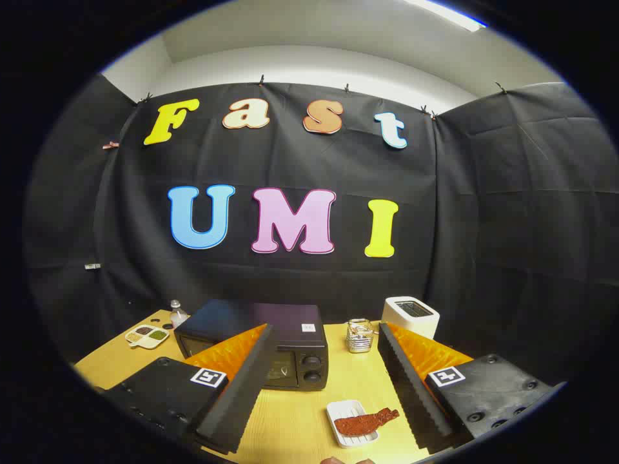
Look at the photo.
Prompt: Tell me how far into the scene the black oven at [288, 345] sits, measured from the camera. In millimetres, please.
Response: Roughly 341 millimetres from the viewpoint.

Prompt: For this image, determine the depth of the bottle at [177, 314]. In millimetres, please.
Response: 480 millimetres, roughly.

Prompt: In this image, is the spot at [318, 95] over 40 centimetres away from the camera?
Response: Yes

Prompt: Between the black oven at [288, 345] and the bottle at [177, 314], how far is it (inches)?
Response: Around 14.7 inches.

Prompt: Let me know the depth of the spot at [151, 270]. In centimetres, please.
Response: Depth: 78.4 centimetres.

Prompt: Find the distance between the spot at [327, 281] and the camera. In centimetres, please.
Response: Estimated at 91.0 centimetres.

